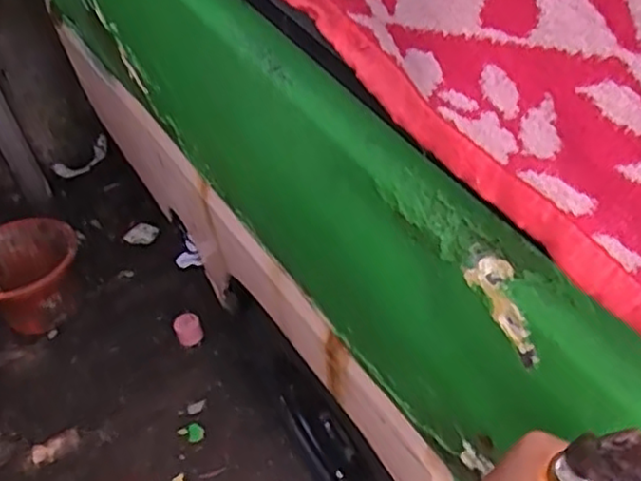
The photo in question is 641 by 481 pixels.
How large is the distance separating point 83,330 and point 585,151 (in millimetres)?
1554

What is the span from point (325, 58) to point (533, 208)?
198 millimetres

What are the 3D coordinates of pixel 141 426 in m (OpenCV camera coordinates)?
(-0.400, 0.414, 1.548)

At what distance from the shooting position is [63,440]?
1.506m

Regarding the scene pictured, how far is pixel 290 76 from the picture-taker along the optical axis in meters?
0.558

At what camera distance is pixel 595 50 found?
1.025ft

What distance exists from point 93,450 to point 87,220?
661 mm

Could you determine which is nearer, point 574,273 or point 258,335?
point 574,273

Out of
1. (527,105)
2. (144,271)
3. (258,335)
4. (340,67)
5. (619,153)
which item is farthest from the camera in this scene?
(144,271)

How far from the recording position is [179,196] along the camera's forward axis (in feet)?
3.788

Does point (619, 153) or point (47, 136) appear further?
point (47, 136)

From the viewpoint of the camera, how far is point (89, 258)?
1899 mm

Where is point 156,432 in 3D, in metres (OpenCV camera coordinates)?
(-0.363, 0.424, 1.534)

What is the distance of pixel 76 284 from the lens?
1888 mm

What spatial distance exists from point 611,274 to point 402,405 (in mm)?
372

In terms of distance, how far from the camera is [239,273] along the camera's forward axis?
103.1cm

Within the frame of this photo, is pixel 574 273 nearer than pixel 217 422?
Yes

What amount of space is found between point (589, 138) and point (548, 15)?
63 mm

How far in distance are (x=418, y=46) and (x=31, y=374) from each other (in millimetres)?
1566

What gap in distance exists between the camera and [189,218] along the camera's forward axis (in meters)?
1.140

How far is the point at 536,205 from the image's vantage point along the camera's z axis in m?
0.371

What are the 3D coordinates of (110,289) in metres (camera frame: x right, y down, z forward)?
(-0.529, 0.124, 1.756)

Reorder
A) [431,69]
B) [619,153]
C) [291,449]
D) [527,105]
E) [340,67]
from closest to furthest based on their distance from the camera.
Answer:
[619,153] < [527,105] < [431,69] < [340,67] < [291,449]
